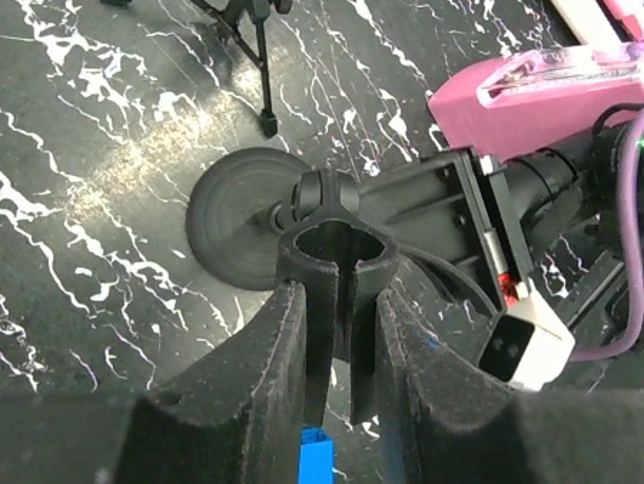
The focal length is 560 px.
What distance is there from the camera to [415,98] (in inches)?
20.10

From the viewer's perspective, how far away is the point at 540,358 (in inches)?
13.43

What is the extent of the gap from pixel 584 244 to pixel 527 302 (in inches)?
11.64

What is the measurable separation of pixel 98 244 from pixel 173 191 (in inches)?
2.68

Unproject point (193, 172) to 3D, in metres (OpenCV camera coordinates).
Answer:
(-0.101, -0.055, 0.446)

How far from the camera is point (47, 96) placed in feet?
1.342

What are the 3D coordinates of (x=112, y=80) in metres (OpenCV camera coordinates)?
(-0.157, -0.121, 0.423)

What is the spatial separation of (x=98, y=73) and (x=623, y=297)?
1.853ft

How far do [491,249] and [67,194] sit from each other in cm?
30.2

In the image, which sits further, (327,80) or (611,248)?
(327,80)

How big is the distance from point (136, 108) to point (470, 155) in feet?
0.847

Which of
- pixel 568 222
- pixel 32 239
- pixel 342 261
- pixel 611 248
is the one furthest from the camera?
pixel 32 239

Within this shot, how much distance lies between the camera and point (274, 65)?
46.5 centimetres

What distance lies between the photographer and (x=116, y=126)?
0.426 m

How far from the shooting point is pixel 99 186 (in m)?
0.423

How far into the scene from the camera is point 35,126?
40.7 centimetres

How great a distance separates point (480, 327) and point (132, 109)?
0.368 meters

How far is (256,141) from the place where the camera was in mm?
462

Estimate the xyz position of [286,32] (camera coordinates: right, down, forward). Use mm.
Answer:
(-29, -176, 468)

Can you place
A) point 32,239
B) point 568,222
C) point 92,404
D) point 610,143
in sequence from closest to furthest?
1. point 92,404
2. point 610,143
3. point 568,222
4. point 32,239

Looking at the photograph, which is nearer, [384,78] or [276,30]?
[276,30]

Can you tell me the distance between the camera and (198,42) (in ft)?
1.455

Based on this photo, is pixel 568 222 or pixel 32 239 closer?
pixel 568 222
